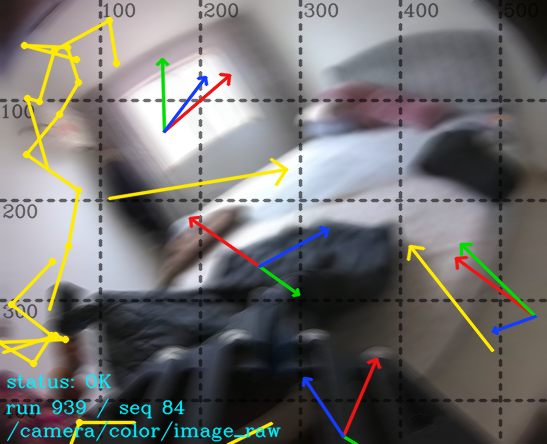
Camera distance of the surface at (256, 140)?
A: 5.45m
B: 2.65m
B: 2.65m
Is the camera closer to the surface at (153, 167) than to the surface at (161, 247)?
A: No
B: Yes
B: Yes
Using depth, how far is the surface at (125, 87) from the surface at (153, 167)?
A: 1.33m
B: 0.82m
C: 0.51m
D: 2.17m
A: 1.33m
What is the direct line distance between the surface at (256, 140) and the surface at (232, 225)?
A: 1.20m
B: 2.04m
B: 2.04m
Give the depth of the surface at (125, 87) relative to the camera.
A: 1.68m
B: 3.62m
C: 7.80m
A: 1.68m
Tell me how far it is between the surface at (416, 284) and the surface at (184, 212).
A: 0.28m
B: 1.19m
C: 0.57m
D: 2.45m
D: 2.45m
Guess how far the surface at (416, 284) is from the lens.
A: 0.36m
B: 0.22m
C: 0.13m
A: 0.36m
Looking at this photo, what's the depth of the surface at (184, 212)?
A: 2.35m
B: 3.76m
A: 2.35m
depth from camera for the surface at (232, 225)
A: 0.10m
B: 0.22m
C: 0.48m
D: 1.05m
D: 1.05m
